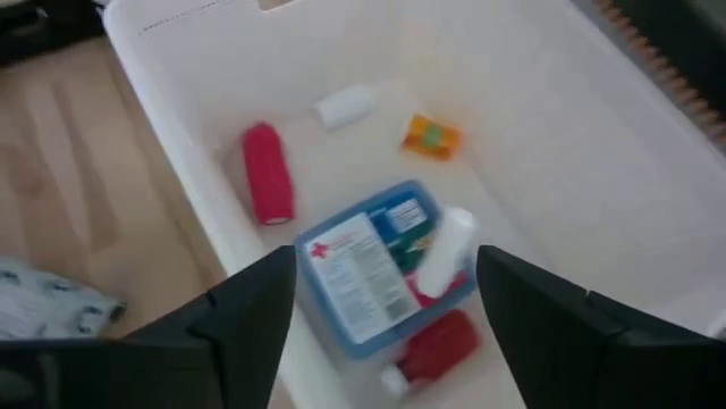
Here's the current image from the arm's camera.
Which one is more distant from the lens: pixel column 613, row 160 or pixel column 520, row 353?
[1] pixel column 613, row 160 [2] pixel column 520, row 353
[1]

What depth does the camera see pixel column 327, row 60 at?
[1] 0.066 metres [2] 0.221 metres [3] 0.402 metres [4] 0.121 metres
[3]

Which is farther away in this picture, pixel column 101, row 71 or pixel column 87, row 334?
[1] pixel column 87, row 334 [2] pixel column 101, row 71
[2]

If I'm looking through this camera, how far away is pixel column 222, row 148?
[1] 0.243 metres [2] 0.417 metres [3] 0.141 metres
[2]

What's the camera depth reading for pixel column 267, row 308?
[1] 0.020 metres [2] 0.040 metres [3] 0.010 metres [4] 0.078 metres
[4]

